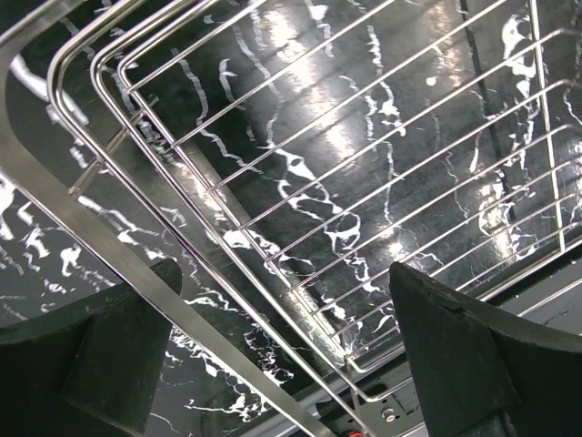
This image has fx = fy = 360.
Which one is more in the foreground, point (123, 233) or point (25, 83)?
point (25, 83)
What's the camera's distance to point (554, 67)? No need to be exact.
23 centimeters
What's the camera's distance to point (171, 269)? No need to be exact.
14 centimeters
